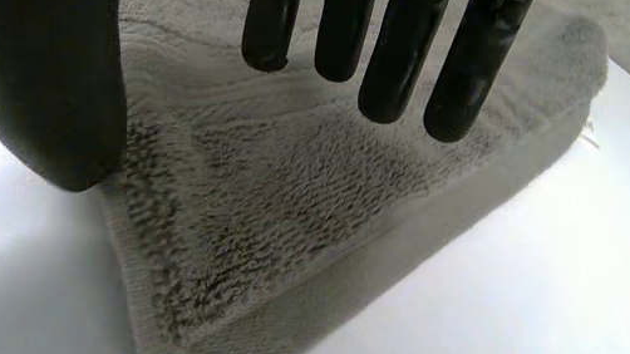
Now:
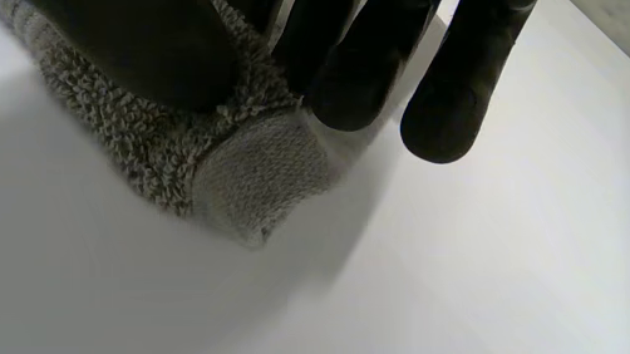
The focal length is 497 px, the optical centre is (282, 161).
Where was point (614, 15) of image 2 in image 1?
out of view
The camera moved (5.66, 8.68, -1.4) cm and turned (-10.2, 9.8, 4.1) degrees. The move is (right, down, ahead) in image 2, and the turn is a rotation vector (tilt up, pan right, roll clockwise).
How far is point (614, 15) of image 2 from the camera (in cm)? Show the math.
Same point in image 1: out of view, so can't triangulate
Depth by eye ≈ 55.3 cm
